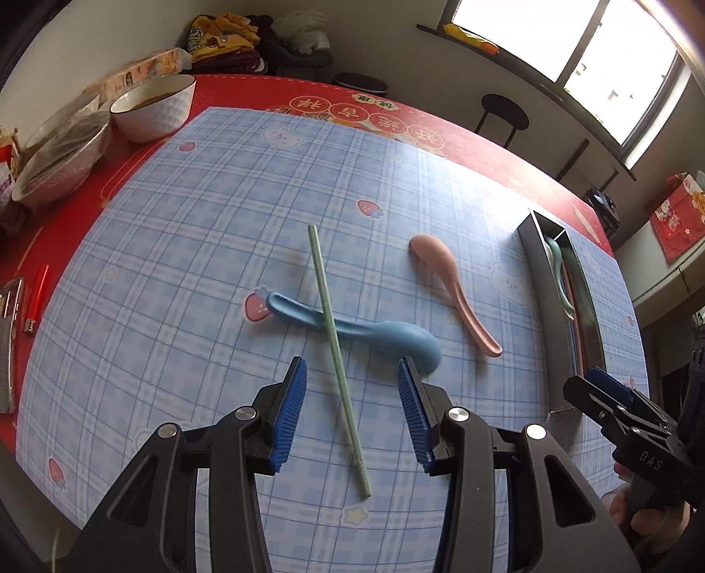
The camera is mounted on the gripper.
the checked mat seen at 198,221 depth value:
23.2 centimeters
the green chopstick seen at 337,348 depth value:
19.6 centimeters
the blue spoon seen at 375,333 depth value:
20.3 centimeters
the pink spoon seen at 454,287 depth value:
24.5 centimeters
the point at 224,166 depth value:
27.5 centimeters
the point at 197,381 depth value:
16.8 centimeters
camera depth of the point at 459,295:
24.5 centimeters
